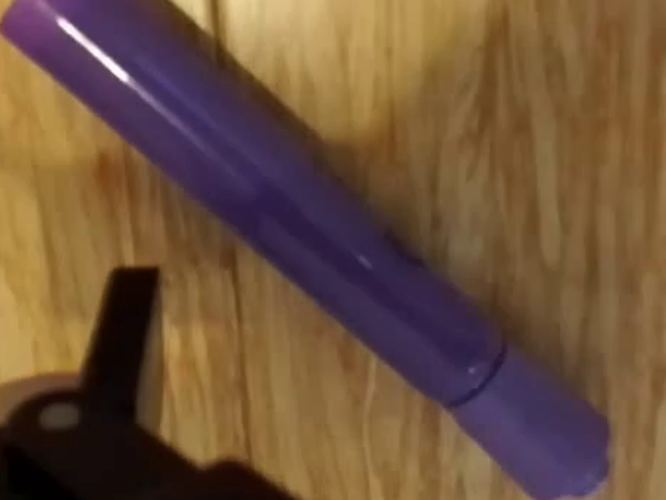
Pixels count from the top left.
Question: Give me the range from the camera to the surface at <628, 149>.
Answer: approximately 7.2 in

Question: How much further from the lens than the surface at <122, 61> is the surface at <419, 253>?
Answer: approximately 1.0 in

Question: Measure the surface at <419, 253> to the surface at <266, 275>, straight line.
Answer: approximately 1.1 in

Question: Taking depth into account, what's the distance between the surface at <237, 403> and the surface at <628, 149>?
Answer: approximately 3.2 in

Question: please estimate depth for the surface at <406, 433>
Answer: approximately 7.9 in

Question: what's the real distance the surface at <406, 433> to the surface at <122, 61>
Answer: approximately 3.4 in

